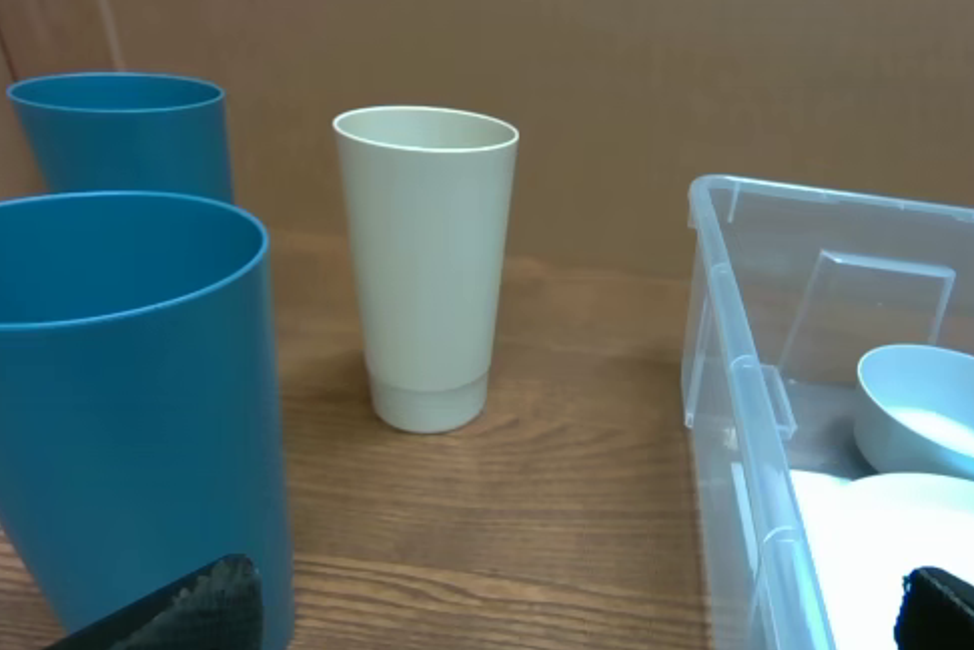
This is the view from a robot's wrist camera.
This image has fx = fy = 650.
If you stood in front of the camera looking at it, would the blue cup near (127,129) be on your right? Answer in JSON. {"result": "yes"}
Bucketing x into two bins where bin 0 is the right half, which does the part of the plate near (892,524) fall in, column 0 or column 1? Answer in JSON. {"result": "column 0"}
